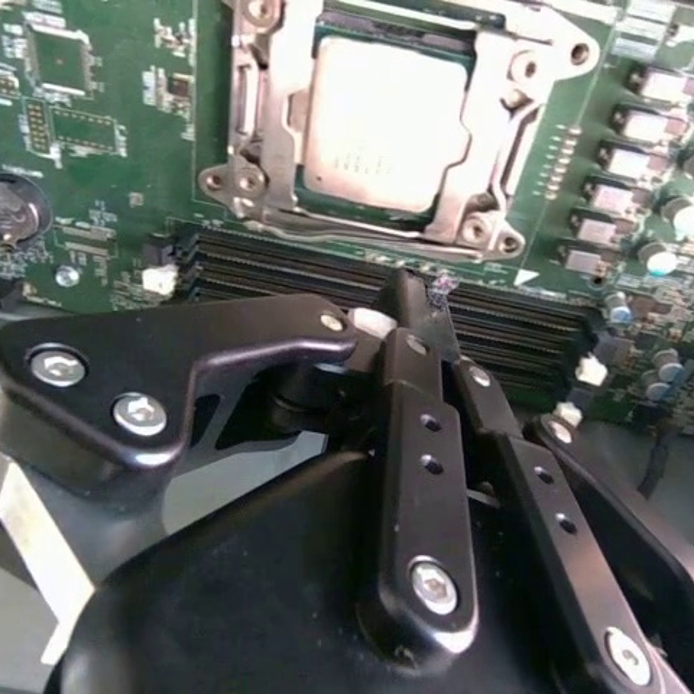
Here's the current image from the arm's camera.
1. Swinging the camera to the right, is the cover at x=490, y=138 lost from view earlier or later than the middle of the current shot?
Later
2. If this photo were printed on thin paper, held up to a light and viewed from the back, on which side would the cover at x=490, y=138 be: left or right?
Left
